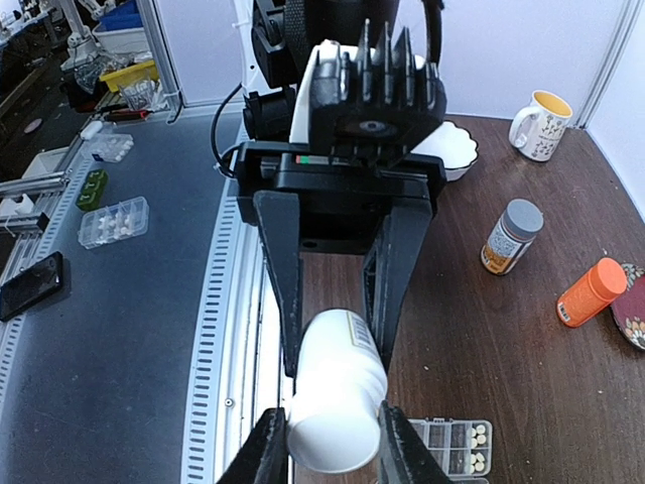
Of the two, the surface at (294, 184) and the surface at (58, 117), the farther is the surface at (58, 117).
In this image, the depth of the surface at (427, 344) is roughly 39.4 cm.
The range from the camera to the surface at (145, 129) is 65.2 cm.
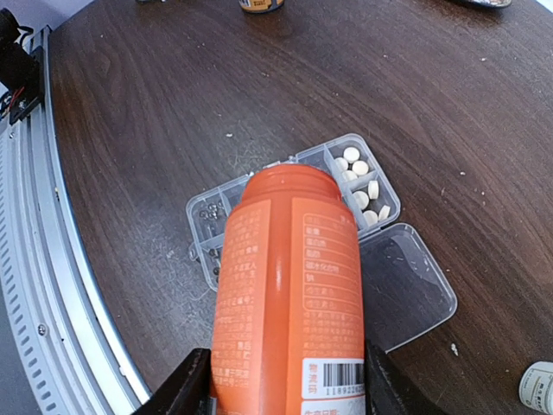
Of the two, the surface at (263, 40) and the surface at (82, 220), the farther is the surface at (263, 40).
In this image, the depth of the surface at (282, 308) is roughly 7.5 cm.
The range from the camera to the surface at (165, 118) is 24.0 cm.
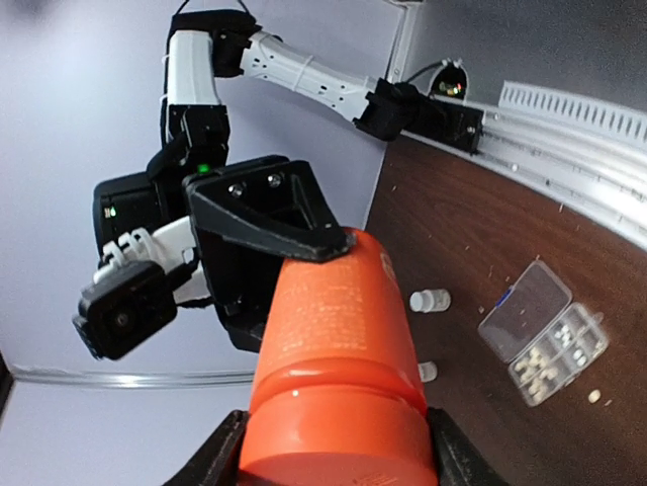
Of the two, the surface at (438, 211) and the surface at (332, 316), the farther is the surface at (438, 211).
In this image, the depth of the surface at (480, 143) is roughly 45.1 cm.
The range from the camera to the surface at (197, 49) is 34.6 cm.
